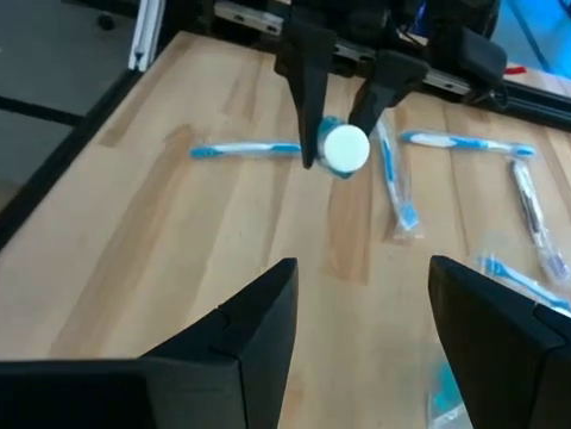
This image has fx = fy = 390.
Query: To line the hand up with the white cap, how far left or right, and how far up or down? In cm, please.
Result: 0.6 left, then 1.8 up
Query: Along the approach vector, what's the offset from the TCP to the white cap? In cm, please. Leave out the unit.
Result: 8.8
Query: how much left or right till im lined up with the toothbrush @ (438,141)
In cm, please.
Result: 11.5 right
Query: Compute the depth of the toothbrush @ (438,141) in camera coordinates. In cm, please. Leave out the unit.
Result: 47.5
